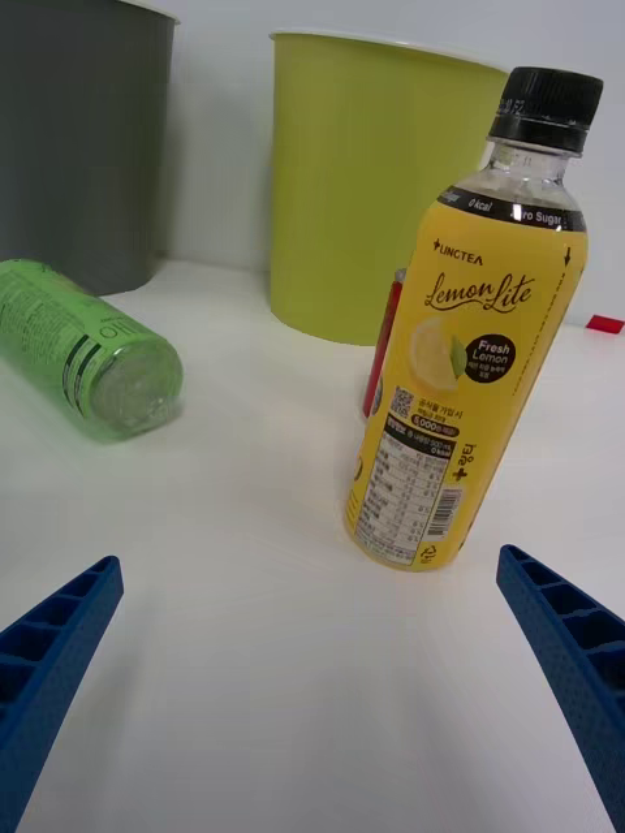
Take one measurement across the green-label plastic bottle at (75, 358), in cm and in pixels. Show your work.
Actual size: about 6.3 cm
Edge pixels: (52, 397), (108, 305)
Apparent size = sqrt((108 - 52)^2 + (397 - 305)^2) = 108 px
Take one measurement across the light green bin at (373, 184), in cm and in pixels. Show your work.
Actual size: about 22.5 cm
Edge pixels: (348, 342), (391, 44)
Apparent size = sqrt((391 - 348)^2 + (342 - 44)^2) = 301 px
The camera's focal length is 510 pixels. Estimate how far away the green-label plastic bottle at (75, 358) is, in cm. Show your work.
Distance from the camera = focal length * actual size / apparent size = 510 * 6.3 / 108 = 29.8 cm
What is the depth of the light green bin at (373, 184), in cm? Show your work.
Distance from the camera = focal length * actual size / apparent size = 510 * 22.5 / 301 = 38.1 cm
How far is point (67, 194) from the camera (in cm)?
41.6
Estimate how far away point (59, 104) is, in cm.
37.9
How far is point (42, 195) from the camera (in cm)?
40.9
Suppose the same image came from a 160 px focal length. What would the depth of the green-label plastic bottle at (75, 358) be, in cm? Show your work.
Distance from the camera = focal length * actual size / apparent size = 160 * 6.3 / 108 = 9.3 cm
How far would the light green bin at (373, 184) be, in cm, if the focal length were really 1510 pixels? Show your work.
Distance from the camera = focal length * actual size / apparent size = 1510 * 22.5 / 301 = 112.9 cm
